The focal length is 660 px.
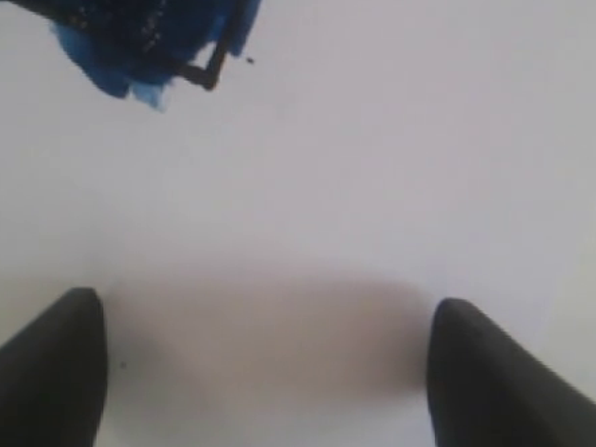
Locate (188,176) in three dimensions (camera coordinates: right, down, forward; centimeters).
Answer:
(-2.1, -0.9, 12.7)

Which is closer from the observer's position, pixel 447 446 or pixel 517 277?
pixel 447 446

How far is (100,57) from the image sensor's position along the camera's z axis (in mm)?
123

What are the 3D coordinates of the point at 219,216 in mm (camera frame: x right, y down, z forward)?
(-15, -1, 128)

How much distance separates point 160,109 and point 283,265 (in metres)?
0.038

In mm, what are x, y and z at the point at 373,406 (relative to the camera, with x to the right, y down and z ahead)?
(15, 36, 134)

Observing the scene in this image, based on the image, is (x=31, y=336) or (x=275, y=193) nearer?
(x=31, y=336)

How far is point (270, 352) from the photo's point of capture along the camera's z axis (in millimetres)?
131

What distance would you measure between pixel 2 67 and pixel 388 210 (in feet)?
0.257

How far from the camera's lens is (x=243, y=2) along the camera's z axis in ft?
0.407

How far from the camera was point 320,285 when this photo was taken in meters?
0.131

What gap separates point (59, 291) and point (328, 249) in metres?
0.053

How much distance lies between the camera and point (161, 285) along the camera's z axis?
0.128 metres

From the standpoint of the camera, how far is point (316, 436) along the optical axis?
5.26 inches

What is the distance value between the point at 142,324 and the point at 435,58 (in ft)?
0.252

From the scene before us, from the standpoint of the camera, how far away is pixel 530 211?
13.3 centimetres

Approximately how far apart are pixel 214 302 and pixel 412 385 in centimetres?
4.3

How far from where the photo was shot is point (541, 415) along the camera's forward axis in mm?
85

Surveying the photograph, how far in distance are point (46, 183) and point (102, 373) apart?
0.123ft

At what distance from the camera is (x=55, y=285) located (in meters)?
0.127
